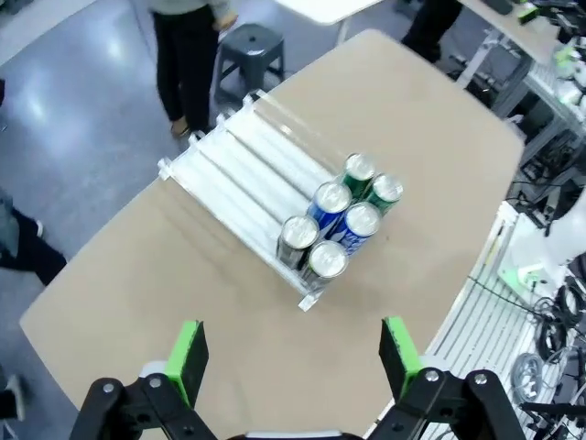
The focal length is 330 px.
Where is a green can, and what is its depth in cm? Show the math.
Pixel: (385, 192)
Edge pixels: (373, 182), (396, 202)
Apparent size = √((396 - 373)² + (202 - 182)²) = 30 px
True size ≈ 4.6 cm
Depth = focal length × true size / apparent size = 330 × 4.6 / 30 = 50.6 cm
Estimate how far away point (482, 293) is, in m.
0.755
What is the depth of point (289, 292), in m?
0.556
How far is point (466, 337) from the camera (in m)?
0.699
